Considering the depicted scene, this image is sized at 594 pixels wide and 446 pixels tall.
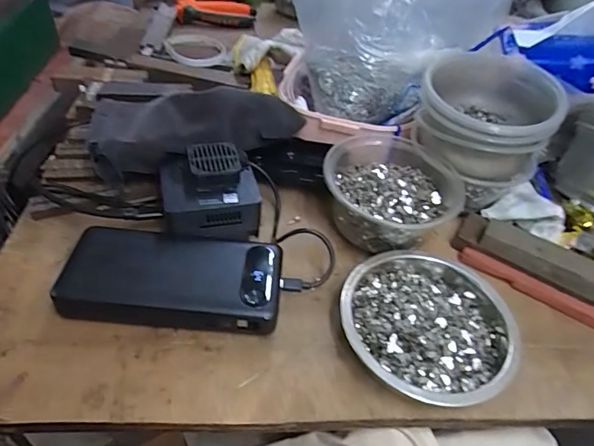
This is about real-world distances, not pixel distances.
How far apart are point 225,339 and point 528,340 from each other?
0.756 feet

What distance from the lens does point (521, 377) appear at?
31.9 centimetres

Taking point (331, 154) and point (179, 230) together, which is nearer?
point (179, 230)

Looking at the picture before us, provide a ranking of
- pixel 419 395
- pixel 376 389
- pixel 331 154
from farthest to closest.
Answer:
pixel 331 154
pixel 376 389
pixel 419 395

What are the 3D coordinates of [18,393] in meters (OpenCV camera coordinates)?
(-0.172, 0.105, 0.274)

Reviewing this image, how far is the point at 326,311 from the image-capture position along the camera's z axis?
0.34 meters

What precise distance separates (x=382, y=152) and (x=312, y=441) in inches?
10.13

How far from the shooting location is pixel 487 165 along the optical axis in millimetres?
389

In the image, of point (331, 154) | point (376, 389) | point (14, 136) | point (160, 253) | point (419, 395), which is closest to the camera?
point (419, 395)

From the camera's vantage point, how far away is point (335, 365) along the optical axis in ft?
1.02

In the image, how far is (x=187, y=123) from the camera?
15.41 inches

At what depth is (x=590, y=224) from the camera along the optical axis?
39.7cm

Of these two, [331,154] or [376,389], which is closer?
[376,389]

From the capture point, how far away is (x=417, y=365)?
29.0 centimetres

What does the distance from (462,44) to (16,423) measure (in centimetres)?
52.6

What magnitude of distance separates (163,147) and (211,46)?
296 millimetres

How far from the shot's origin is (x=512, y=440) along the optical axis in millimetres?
326

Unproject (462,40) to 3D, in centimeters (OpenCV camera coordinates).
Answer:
(18.3, -20.2, 49.0)

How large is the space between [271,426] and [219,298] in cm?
9.1

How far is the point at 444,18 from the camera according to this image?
46.6 centimetres

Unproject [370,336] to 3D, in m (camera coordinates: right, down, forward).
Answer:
(0.050, 0.078, 0.304)

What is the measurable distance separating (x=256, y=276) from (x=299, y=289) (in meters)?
0.04
